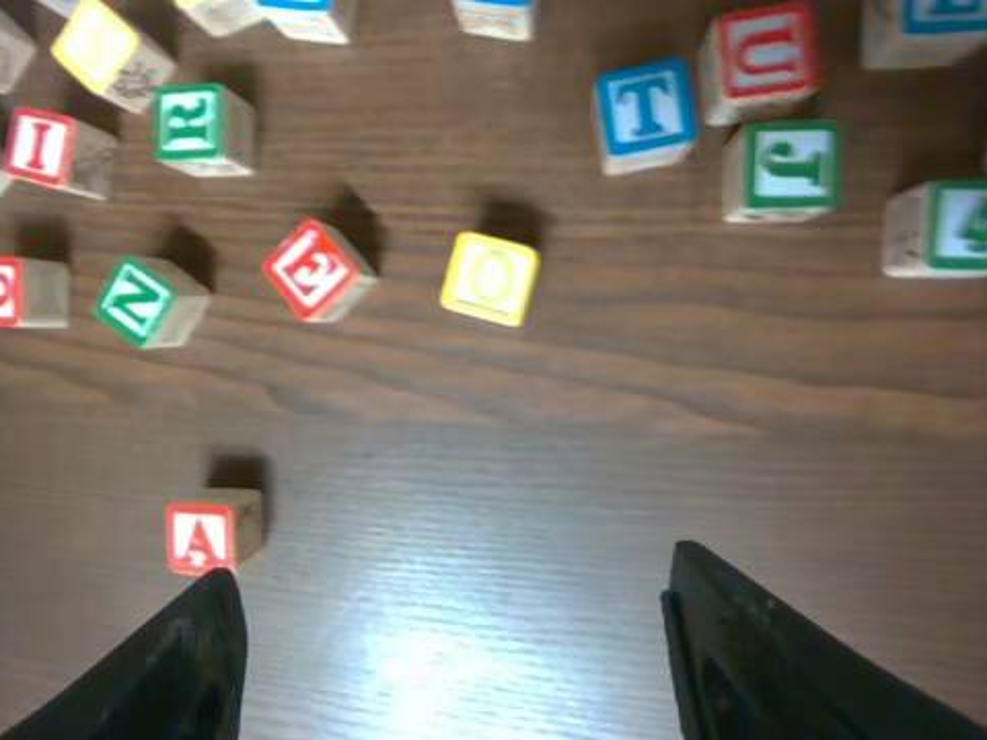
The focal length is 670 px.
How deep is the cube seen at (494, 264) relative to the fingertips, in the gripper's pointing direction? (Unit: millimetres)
Close to 171 millimetres.
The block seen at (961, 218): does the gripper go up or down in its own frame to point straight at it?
Move the gripper up.
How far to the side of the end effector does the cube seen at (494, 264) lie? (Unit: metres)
Looks like 0.021 metres right.
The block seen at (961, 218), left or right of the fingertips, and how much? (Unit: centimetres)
Around 17.4 centimetres right.
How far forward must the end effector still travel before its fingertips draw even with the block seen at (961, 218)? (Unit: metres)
Something like 0.150 metres.
